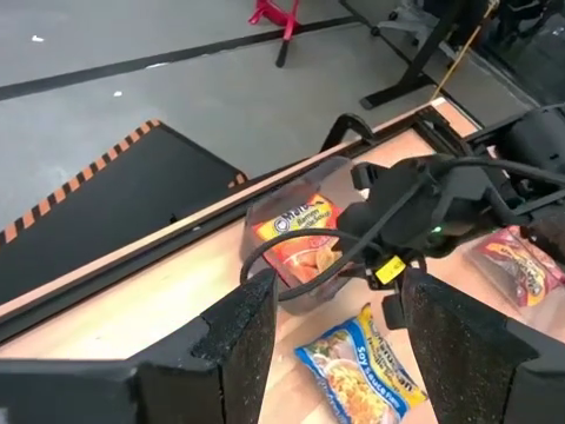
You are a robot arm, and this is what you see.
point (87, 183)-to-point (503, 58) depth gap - 1.78 m
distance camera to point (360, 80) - 2.31 m
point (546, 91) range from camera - 2.99 m
